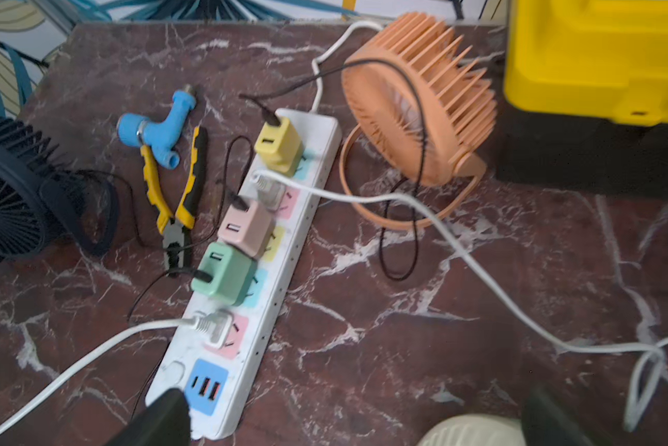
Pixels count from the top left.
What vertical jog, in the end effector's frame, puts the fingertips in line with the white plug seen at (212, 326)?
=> Down by 12.8 cm
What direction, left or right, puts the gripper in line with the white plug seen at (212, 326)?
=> Left
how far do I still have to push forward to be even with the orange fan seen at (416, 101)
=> 18.5 cm
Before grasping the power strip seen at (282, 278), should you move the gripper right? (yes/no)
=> No
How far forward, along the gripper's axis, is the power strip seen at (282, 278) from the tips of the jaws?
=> 20.4 cm
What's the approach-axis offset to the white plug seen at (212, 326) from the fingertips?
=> 15.8 cm
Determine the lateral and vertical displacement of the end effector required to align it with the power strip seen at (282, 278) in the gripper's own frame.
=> Left by 7.2 cm, down by 11.5 cm
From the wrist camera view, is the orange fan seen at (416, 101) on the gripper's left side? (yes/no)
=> No
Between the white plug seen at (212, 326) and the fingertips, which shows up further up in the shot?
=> The white plug seen at (212, 326)
